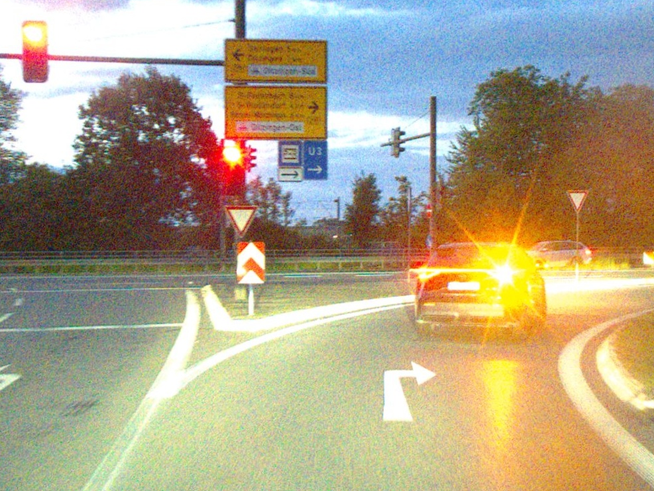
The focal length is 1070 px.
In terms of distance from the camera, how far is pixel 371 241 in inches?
2918

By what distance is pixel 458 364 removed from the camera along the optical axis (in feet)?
47.6

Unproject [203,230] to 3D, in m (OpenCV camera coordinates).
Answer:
(-8.30, -0.95, 71.40)

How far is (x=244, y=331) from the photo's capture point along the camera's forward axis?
61.9 feet

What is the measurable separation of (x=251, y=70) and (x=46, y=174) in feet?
128

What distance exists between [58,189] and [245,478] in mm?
58026

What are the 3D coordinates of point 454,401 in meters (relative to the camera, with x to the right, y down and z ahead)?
(1.30, 1.52, 10.92)

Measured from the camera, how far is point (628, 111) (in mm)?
76271

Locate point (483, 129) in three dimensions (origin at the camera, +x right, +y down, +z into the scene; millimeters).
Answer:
(11178, -7935, 76842)

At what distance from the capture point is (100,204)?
202 feet

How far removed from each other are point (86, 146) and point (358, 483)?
194ft

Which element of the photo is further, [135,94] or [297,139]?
[135,94]

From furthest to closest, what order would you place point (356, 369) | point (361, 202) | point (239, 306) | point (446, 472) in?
point (361, 202) > point (239, 306) > point (356, 369) > point (446, 472)

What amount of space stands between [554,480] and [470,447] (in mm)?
1286

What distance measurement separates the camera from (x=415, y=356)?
1531 centimetres

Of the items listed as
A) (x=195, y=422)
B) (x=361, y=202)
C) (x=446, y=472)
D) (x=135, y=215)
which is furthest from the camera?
(x=361, y=202)

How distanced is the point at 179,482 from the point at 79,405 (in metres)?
3.93

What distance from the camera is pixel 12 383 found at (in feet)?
41.0

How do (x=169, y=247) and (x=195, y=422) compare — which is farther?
(x=169, y=247)

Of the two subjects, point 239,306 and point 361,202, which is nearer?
point 239,306

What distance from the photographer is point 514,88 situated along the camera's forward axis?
73.5m

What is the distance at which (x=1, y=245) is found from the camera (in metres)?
60.7

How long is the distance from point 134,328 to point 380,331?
181 inches
